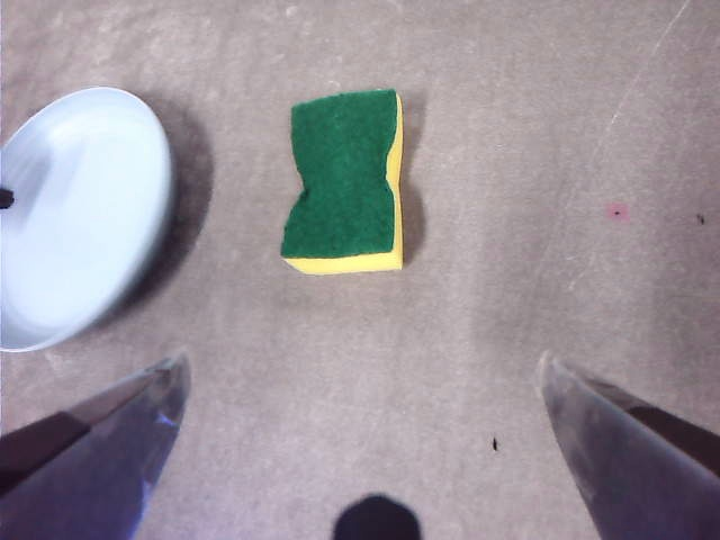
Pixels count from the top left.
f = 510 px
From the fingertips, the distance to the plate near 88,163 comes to 35 cm.
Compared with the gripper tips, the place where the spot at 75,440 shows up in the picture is lower.
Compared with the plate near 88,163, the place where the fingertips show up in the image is lower.
